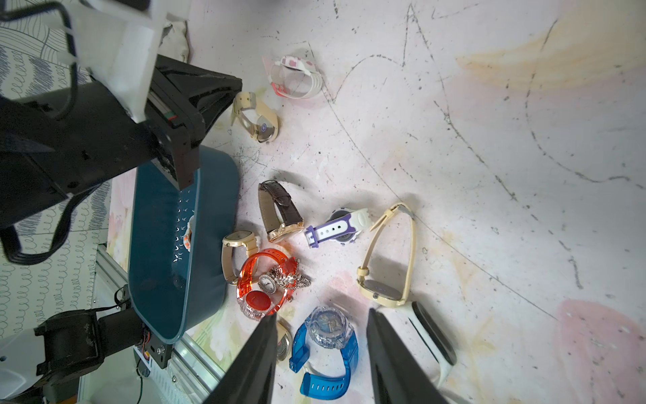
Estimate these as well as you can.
> how far away is the point at (435,273) from the camera in this shot
a: 16 inches
b: 7 inches
c: 5 inches
d: 11 inches
b: 7 inches
> Could you estimate how far the point at (491,357) is from the camera?
a: 7 inches
b: 4 inches
c: 2 inches
d: 11 inches
a: 7 inches
> Checking: how far is the point at (65,358) from my camera right now?
a: 13 inches
b: 6 inches
c: 1 inch
d: 3 inches
a: 13 inches
> Given the point at (341,389) and the point at (443,288), return the one closer to the camera.
a: the point at (341,389)
b: the point at (443,288)
b: the point at (443,288)
> Distance of the point at (489,24) from camera < 10 inches?
a: No
b: Yes
b: Yes
> Is the gap between the camera and the point at (131,38) smaller than 2 inches?
a: Yes
b: No
b: No
> What's the 3D distance the point at (65,358) to the point at (489,24)?
a: 25 inches
b: 64 inches
c: 15 inches
d: 40 inches
a: 25 inches
